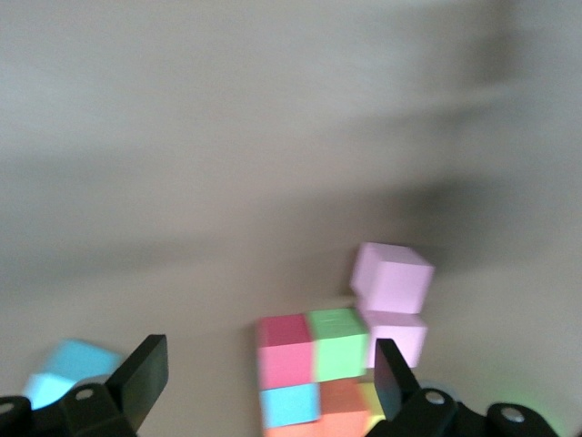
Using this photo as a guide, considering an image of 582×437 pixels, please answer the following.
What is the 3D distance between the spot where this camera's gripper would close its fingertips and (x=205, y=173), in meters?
0.259

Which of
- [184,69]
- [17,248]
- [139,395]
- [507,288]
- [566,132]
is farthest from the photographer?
[507,288]

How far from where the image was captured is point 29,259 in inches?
14.97

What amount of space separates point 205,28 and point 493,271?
0.460 m

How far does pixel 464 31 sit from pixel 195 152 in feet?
1.032

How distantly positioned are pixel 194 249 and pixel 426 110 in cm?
30.7

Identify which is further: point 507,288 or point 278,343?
point 507,288

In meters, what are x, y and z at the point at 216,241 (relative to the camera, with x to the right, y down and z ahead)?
(-0.088, 0.022, 0.406)

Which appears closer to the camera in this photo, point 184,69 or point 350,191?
point 184,69

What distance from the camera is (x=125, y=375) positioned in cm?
11.7

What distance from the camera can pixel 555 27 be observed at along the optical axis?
0.387 meters

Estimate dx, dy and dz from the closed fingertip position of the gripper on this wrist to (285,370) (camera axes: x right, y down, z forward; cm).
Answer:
(0.1, 10.9, 24.2)

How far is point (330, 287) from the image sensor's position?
1.469 ft

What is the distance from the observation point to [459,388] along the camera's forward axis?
0.536 m

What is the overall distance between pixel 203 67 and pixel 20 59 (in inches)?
6.47

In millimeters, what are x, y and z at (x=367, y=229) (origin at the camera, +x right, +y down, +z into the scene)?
(90, 9, 430)

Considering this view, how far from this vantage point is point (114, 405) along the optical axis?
9.9 cm

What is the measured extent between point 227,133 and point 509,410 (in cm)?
33.6

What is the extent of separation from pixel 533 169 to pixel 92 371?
0.579m

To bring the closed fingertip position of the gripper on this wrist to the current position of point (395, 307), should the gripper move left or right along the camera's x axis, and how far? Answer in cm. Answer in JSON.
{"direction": "right", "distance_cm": 12.5}

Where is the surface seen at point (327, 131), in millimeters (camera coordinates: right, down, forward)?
(37, -99, 386)

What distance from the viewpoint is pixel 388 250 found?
0.420 m

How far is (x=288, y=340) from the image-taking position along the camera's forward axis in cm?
40.3

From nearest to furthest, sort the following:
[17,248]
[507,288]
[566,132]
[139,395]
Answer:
[139,395]
[17,248]
[566,132]
[507,288]

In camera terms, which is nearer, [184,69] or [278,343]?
[184,69]

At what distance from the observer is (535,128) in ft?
1.382

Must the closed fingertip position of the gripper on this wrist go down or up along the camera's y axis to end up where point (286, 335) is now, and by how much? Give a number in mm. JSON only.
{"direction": "down", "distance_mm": 71}
